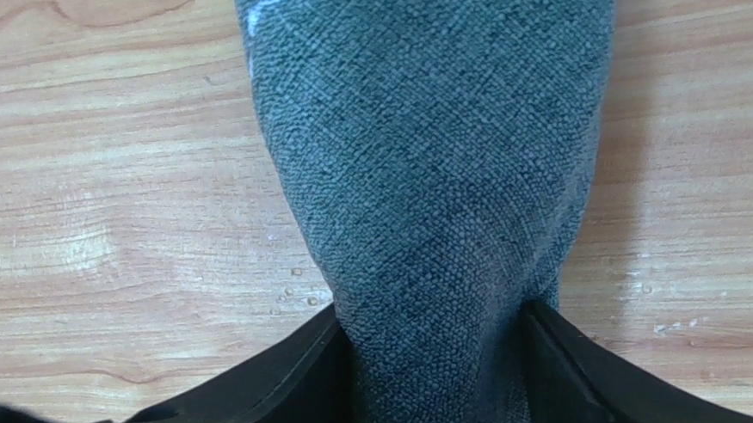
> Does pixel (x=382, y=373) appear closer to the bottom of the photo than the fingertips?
yes
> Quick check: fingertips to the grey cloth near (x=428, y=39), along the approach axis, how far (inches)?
0.4 in
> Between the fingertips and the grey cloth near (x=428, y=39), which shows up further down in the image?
the fingertips
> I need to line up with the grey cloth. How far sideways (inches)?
0.1 in left
